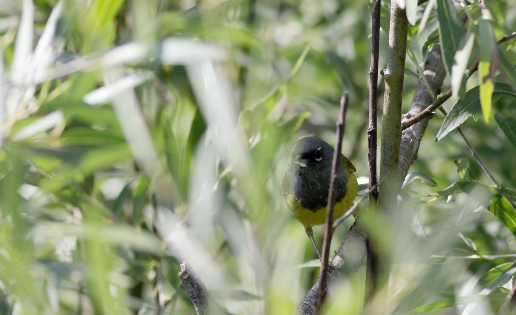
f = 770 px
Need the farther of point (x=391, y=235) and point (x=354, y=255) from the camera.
point (x=354, y=255)
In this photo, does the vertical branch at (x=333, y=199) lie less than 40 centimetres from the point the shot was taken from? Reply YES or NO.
NO
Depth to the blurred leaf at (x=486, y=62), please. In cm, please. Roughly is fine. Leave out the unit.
57
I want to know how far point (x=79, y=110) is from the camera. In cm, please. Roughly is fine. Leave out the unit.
77
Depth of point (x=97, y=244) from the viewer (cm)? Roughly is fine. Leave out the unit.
60
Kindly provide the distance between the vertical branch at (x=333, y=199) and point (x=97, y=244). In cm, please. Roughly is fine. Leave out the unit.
19
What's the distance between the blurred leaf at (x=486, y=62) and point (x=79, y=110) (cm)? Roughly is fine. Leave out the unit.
40
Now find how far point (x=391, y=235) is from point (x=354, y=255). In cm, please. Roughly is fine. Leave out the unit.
15
